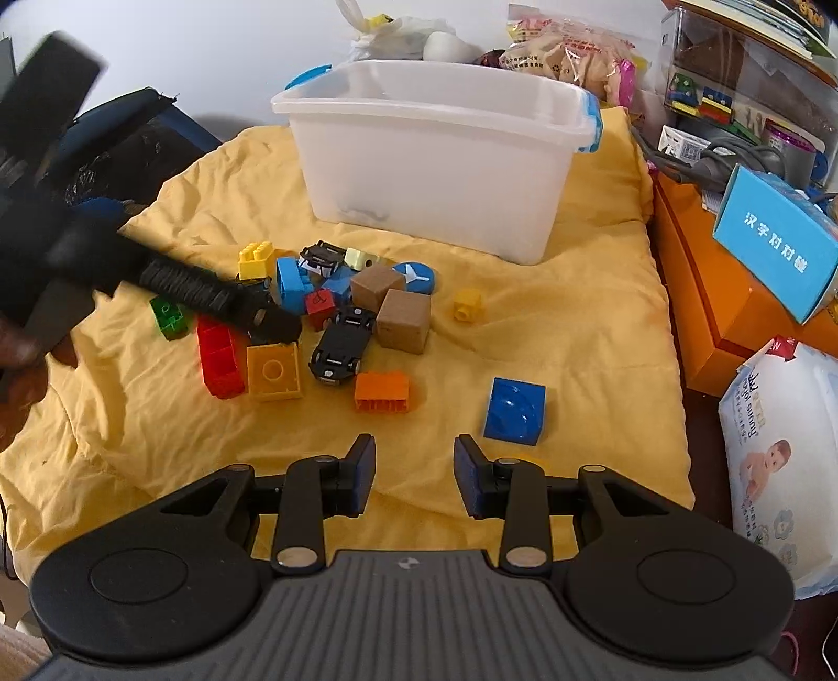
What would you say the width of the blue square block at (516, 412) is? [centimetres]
Approx. 3.2 centimetres
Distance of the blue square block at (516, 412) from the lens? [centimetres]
Approx. 20.7 centimetres
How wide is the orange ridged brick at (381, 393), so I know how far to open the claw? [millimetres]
Approx. 31 millimetres
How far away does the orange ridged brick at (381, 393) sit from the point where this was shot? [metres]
Approx. 0.219 metres
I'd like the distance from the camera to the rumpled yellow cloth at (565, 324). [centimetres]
Approx. 26.6 centimetres
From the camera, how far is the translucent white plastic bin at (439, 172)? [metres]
Approx. 0.283 metres
